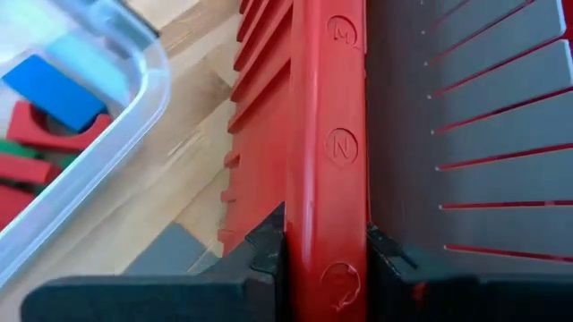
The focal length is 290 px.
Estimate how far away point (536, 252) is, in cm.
16.1
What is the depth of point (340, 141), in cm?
8.0
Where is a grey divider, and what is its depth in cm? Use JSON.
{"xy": [534, 26], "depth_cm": 16.6}
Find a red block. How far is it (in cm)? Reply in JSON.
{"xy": [21, 169], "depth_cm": 19.7}
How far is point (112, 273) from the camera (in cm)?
24.5
